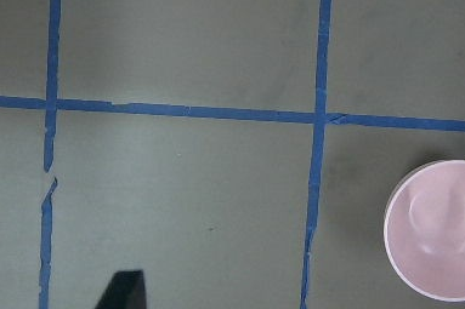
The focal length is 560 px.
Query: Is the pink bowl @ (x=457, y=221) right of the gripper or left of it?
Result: Pretty sure it's right.
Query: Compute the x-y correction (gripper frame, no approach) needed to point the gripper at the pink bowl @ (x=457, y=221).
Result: It's 0.155 meters right and 0.110 meters down in the gripper's frame.
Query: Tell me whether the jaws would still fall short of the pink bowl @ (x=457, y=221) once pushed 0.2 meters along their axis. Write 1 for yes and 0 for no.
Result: 1
